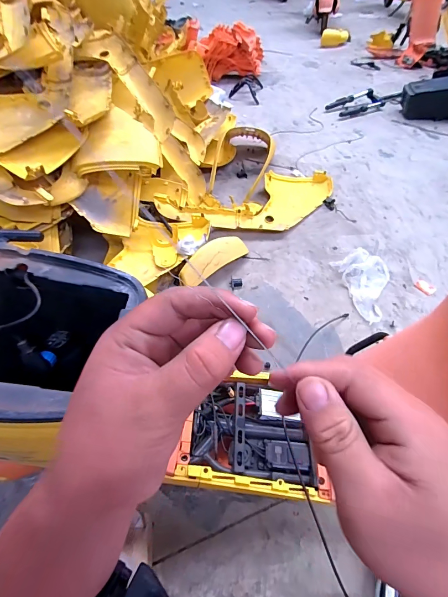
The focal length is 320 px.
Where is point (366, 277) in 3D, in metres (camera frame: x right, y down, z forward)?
(0.523, -0.076, 1.167)

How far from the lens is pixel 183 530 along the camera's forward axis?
72.7 centimetres

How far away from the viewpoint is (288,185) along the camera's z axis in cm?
151.7

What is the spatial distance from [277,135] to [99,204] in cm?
117.2

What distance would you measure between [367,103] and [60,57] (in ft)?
5.693

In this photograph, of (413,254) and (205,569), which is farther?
(413,254)

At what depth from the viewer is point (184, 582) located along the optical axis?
26.46 inches

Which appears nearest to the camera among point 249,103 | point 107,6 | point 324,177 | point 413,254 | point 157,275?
point 157,275

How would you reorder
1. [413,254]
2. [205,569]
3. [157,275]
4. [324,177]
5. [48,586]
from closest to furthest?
[48,586]
[205,569]
[157,275]
[413,254]
[324,177]

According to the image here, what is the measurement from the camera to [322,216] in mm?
1414

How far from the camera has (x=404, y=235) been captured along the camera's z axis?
4.418ft

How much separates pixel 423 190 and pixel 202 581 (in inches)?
69.33

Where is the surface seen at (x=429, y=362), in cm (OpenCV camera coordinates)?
(34.5, 10.7, 53.6)

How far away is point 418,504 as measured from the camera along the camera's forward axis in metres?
0.140

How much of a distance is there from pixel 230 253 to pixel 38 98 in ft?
2.830

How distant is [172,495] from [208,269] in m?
0.695

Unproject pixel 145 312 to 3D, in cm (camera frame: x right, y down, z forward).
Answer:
(-4.1, 0.7, 16.7)

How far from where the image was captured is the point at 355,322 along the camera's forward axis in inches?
42.52

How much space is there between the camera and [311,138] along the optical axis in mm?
1803

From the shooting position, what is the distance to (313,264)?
1.240 m

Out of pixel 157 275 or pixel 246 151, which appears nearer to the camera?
pixel 157 275

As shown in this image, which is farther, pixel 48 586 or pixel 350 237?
pixel 350 237

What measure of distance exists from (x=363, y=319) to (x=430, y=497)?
3.334 feet
